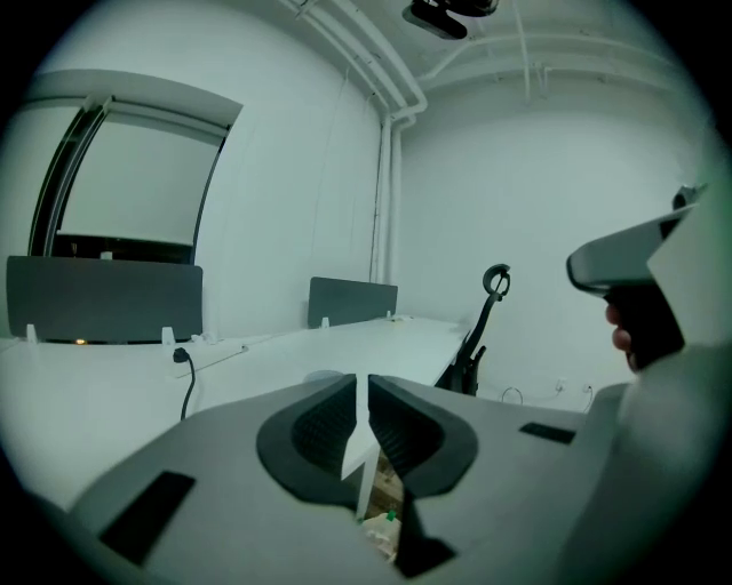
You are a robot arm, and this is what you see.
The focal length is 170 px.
(1) Estimate the camera's range to pixel (x=272, y=266).
A) 72cm
B) 139cm
Solution: A
(2) What is the depth value of pixel (x=464, y=256)?
A) 124cm
B) 60cm
Solution: A
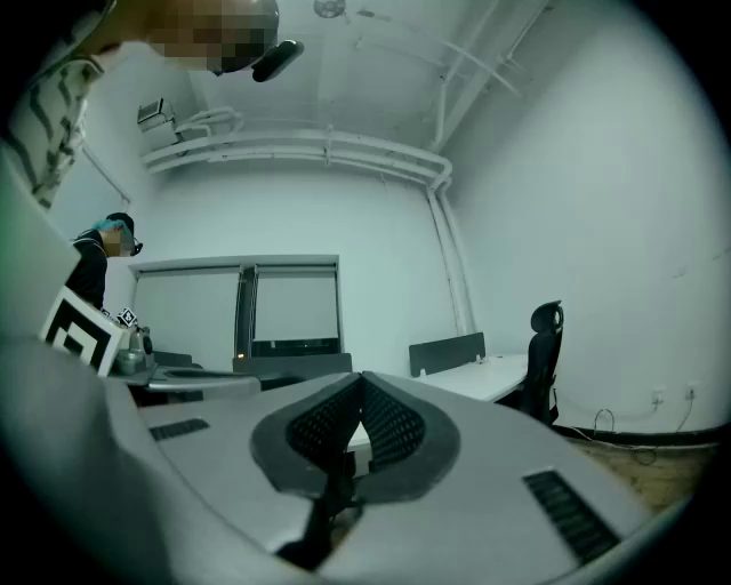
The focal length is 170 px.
(3) Estimate the camera's range to pixel (x=490, y=147).
A) 263cm
B) 129cm
C) 184cm
Solution: B
(4) What is the depth value of pixel (x=340, y=290)?
A) 63cm
B) 131cm
Solution: B
